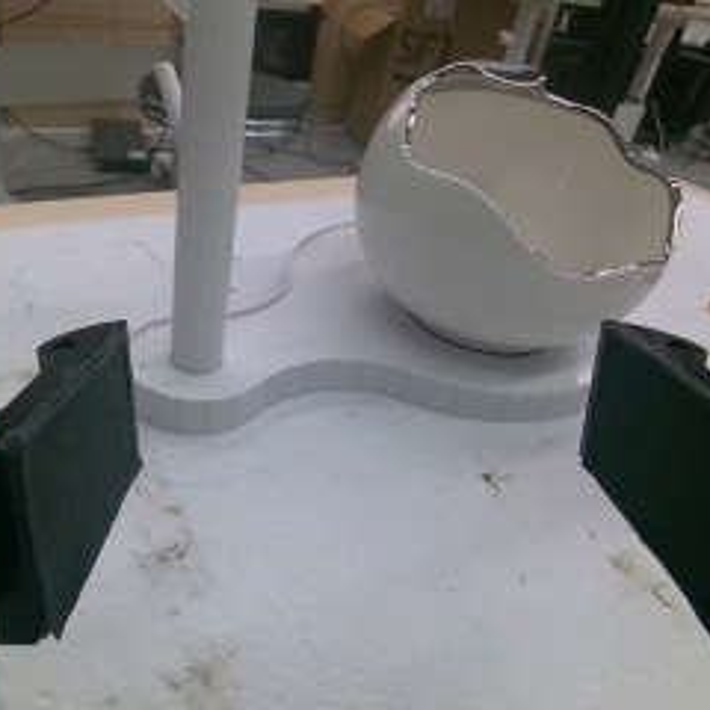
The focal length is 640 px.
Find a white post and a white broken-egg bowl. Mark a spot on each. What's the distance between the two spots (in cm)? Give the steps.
White post: at (208, 178), depth ~ 20.0 cm
White broken-egg bowl: at (477, 252), depth ~ 23.1 cm
Offset in the image plane ~ 9.4 cm
Depth offset = 23.1 - 20.0 = 3.1 cm
Distance = sqrt(offset in the image plane**2 + depth offset**2) = sqrt(9.4**2 + 3.1**2) = 9.9 cm
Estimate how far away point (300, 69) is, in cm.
259.4
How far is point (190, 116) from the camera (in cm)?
19.2
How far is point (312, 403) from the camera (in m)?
0.252
